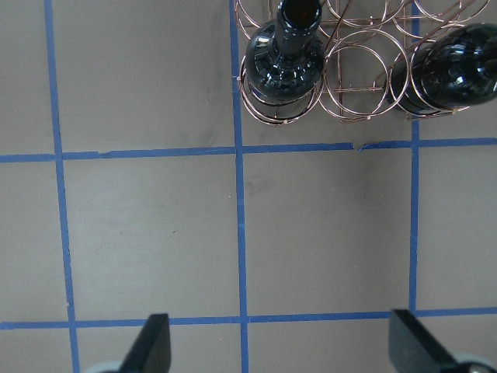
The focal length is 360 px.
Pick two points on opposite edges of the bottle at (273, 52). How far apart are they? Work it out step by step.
Physical size ≈ 6.7 cm
Endpoints: (246, 52), (323, 52)
Size in the image = 323 − 246 = 77 px
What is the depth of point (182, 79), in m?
0.475
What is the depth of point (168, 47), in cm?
47.1
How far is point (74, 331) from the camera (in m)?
0.513
